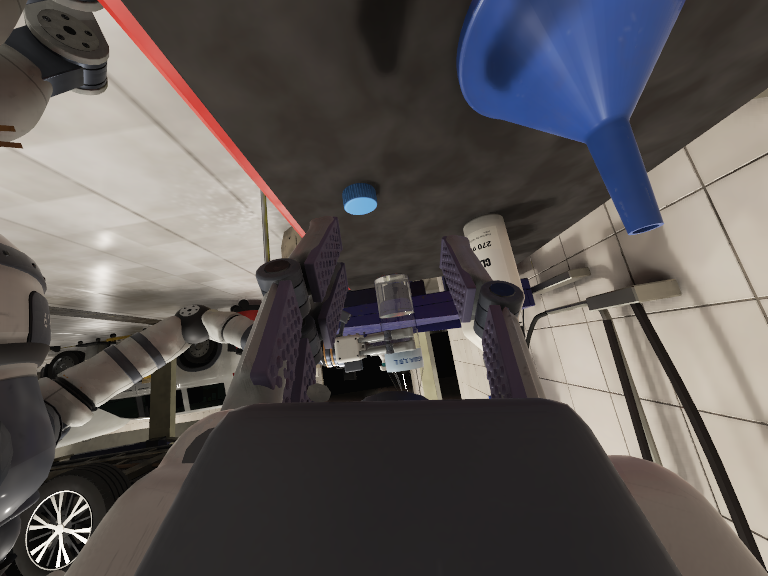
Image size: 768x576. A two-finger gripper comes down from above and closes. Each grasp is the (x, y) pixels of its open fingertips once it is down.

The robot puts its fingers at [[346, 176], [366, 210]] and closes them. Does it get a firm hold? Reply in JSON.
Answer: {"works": true}

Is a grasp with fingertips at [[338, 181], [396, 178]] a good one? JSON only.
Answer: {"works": false, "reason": "slips"}

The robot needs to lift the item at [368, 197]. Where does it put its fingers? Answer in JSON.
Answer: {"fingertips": [[332, 198], [385, 191]]}

